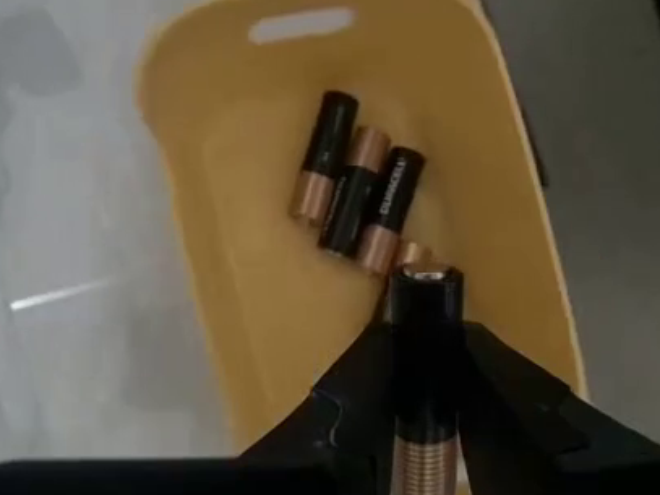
closer one (the spot at pixel [331, 305], the battery at [424, 387]) - The battery at [424, 387]
farther target (the spot at pixel [234, 427], the spot at pixel [326, 120]) - The spot at pixel [326, 120]
range offset the spot at pixel [145, 200] behind the spot at pixel [407, 419] - 10.4 centimeters
the spot at pixel [448, 463] camera range - 9.4 centimeters
